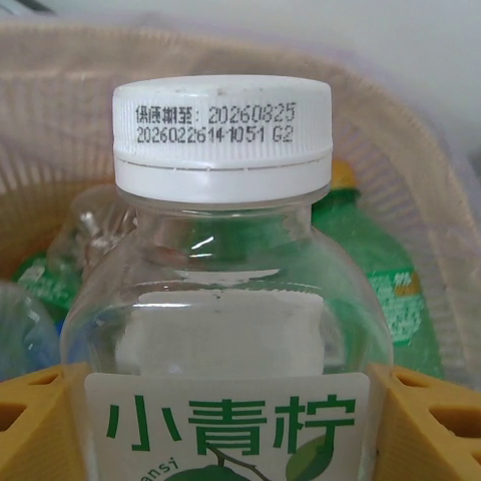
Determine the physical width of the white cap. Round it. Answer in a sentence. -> From the image, the width of the white cap is estimated at 2 cm.
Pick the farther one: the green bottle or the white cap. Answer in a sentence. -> In this photo, of the green bottle and the white cap, the more distant one is the green bottle.
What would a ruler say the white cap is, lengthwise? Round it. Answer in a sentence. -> The span of the white cap along its longest direction is 4 cm.
